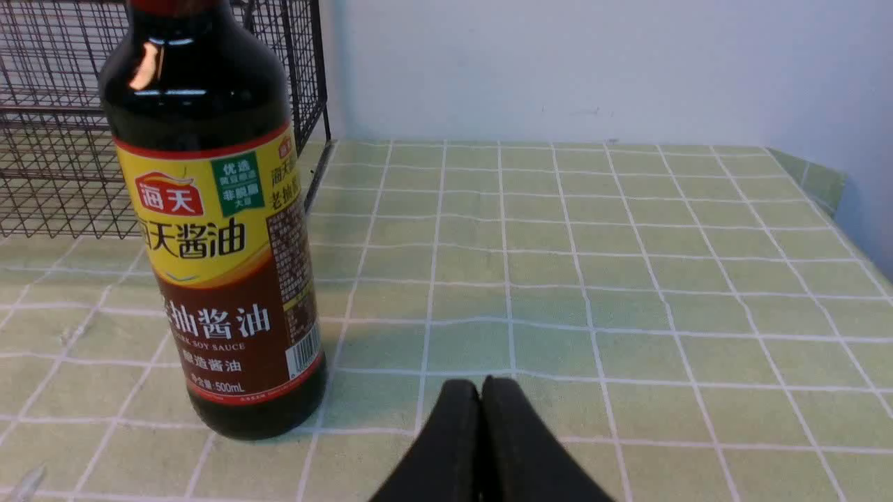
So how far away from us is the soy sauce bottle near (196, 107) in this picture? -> 0.200 m
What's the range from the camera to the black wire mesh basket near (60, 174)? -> 0.498 m
